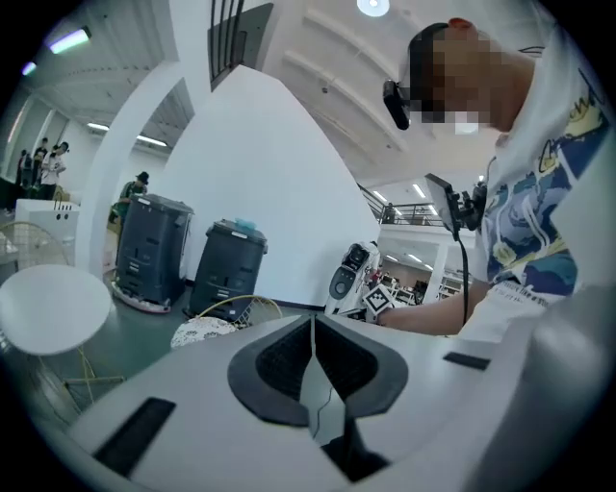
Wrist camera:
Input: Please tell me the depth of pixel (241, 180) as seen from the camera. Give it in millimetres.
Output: From where the picture was taken, pixel (241, 180) is about 1806 millimetres away.
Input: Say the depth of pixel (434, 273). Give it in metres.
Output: Pixel (434, 273) is at a depth of 2.960 metres.
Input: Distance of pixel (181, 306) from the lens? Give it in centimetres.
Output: The z-distance from the camera to pixel (181, 306) is 120.6 centimetres.
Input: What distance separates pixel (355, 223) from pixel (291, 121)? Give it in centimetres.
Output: From pixel (355, 223) to pixel (291, 121) it is 220.2 centimetres.
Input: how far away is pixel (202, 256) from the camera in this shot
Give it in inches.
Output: The z-distance from the camera to pixel (202, 256) is 45.6 inches.
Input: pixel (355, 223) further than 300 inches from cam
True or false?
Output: false
